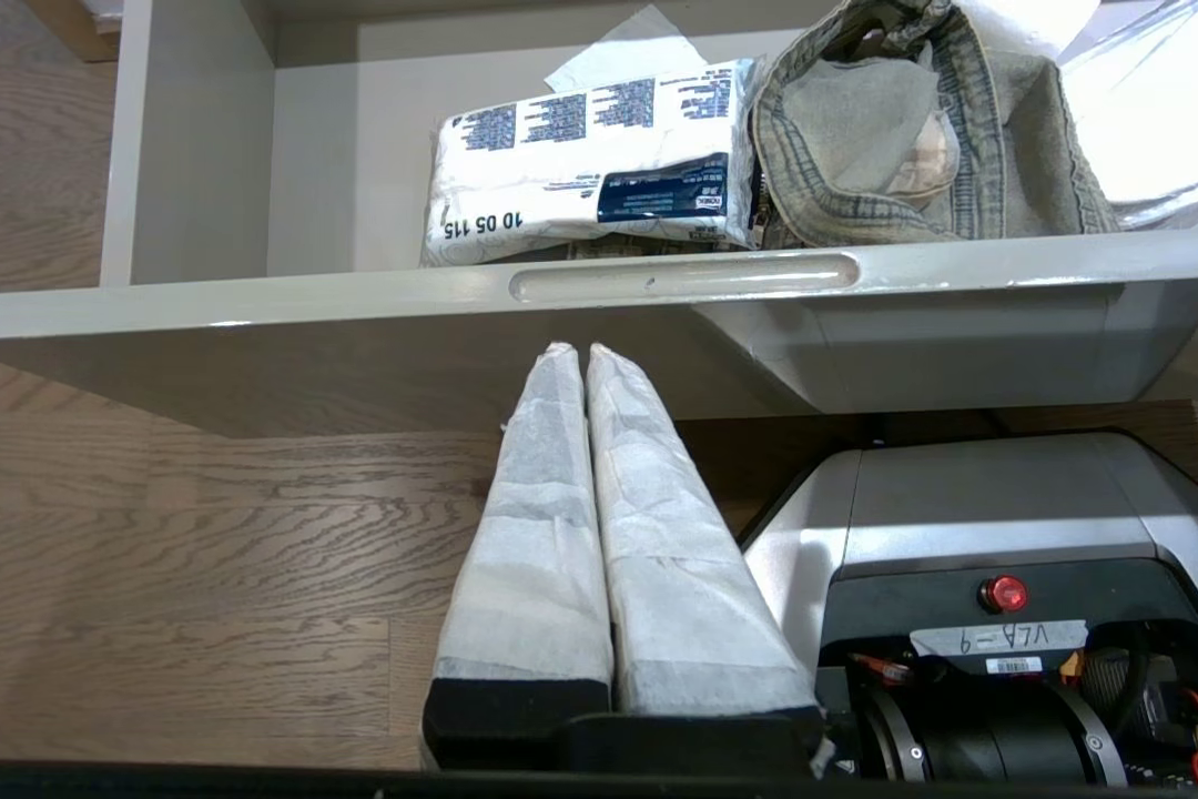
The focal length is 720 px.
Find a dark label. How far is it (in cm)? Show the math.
Position in the image: (672, 192)
Endpoints: (600, 191), (726, 184)
Size in the image = sqrt((726 - 600)^2 + (191 - 184)^2) = 126 px
Real size ≈ 6.9 cm
Distance = focal length * real size / size in the image = 720 * 6.9 / 126 = 39.4 cm
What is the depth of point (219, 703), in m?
0.830
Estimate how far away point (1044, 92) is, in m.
0.423
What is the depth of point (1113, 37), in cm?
44.1
